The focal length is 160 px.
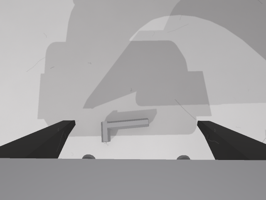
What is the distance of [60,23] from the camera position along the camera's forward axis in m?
0.156

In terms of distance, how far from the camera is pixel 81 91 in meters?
0.136

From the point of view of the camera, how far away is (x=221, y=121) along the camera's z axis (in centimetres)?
12.9

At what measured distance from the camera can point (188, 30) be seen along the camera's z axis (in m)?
0.154

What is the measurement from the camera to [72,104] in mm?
132

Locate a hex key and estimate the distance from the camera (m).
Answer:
[121,126], 0.121 m

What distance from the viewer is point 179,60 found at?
0.474 ft

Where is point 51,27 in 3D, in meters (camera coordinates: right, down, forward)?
(-0.079, -0.070, 0.154)

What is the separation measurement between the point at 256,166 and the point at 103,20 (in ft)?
0.526

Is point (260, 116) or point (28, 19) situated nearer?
point (260, 116)

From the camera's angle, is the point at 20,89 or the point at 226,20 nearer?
the point at 20,89

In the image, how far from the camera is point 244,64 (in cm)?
14.4

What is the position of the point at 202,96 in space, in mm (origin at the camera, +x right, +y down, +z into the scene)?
(59, -3, 135)

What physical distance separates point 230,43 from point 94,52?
128 mm

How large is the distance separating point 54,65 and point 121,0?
9.5 cm

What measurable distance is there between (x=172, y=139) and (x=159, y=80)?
51mm

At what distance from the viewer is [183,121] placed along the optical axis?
12.8 cm
